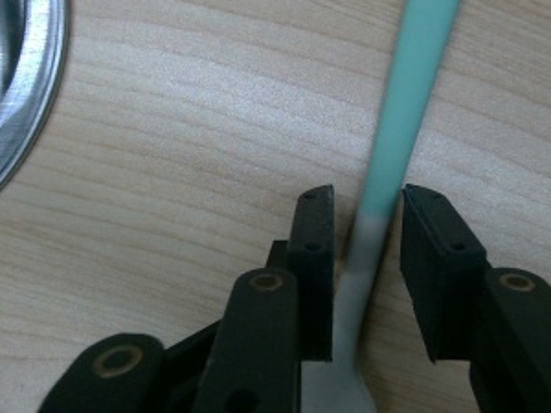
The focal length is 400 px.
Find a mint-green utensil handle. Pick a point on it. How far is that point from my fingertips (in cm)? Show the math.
Where the fingertips would meet: pixel (366, 223), depth ≈ 11.2 cm
Mint-green utensil handle: pixel (408, 96), depth ≈ 10.8 cm
Forward = object depth - fingertip depth = 10.8 - 11.2 = -0.4 cm
Right of the fingertips ≈ 1.1 cm
Down from the fingertips ≈ -3.5 cm
Total distance = sqrt(forward^2 + right^2 + down^2) = sqrt((-0.4)^2 + 1.1^2 + (-3.5)^2) = 3.7 cm
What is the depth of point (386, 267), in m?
0.117
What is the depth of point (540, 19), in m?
0.112
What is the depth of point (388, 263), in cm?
11.7
